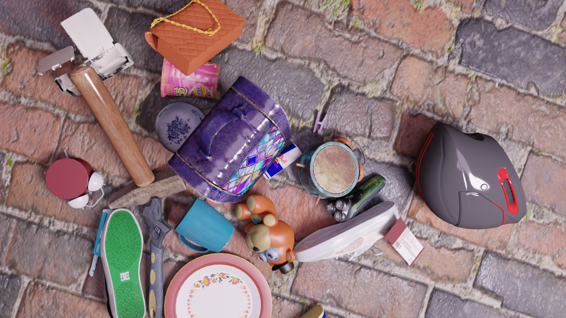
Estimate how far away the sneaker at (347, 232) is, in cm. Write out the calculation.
Edge pixels: (297, 260), (399, 215)
Actual size across the view ≈ 23.8 cm
Size in the image = √((399 - 297)² + (260 - 215)²) = 111 px
Focal length ≈ 410 px
Distance from the camera = focal length × actual size / size in the image = 410 × 23.8 / 111 = 87.9 cm
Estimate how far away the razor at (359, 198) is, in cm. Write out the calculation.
Edge pixels: (329, 212), (385, 179)
Actual size across the view ≈ 14.1 cm
Size in the image = √((385 - 329)² + (212 - 179)²) = 65 px
Distance from the camera = focal length × actual size / size in the image = 410 × 14.1 / 65 = 88.9 cm
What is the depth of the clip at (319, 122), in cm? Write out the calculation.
Edge pixels: (319, 110), (313, 132)
Actual size across the view ≈ 5.0 cm
Size in the image = √((319 - 313)² + (132 - 110)²) = 23 px
Distance from the camera = focal length × actual size / size in the image = 410 × 5.0 / 23 = 89.1 cm
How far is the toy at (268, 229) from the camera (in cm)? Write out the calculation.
Edge pixels: (240, 202), (290, 271)
Actual size across the view ≈ 17.8 cm
Size in the image = √((290 - 240)² + (271 - 202)²) = 85 px
Distance from the camera = focal length × actual size / size in the image = 410 × 17.8 / 85 = 85.9 cm
